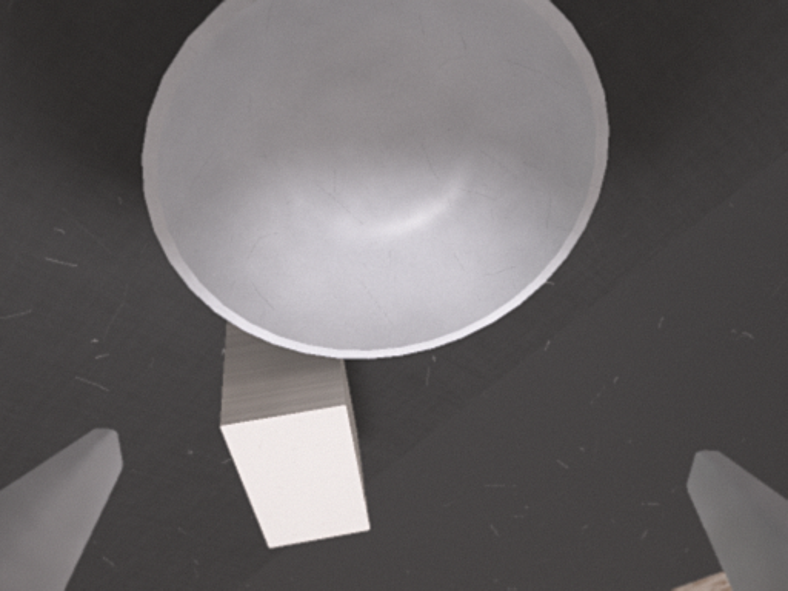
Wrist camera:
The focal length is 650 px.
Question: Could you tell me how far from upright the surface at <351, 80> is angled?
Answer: Approx. 90 deg

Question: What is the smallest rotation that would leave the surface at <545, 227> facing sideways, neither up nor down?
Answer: Approx. 26 deg

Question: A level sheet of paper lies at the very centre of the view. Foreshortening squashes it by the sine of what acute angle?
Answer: Approx. 49 deg

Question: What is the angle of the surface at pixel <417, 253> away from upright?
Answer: Approx. 48 deg

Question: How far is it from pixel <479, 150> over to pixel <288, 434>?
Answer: Approx. 96 mm

